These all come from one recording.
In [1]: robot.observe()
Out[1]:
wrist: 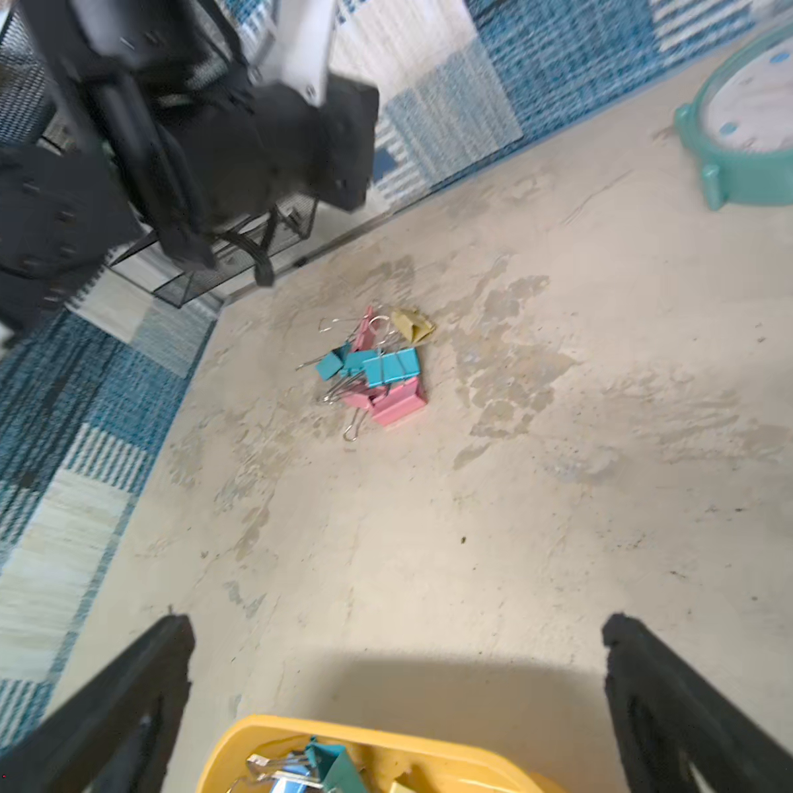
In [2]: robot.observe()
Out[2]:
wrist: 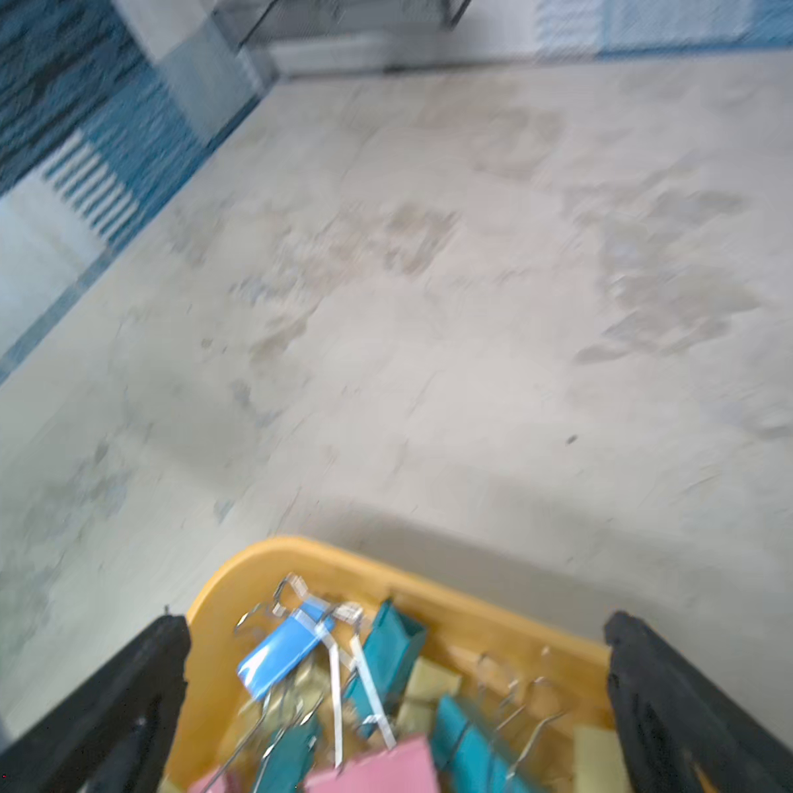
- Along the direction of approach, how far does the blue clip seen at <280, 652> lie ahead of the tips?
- Around 89mm.
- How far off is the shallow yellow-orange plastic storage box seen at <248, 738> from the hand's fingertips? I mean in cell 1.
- Around 259mm.
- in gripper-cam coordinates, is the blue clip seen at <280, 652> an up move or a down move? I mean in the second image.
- Down.
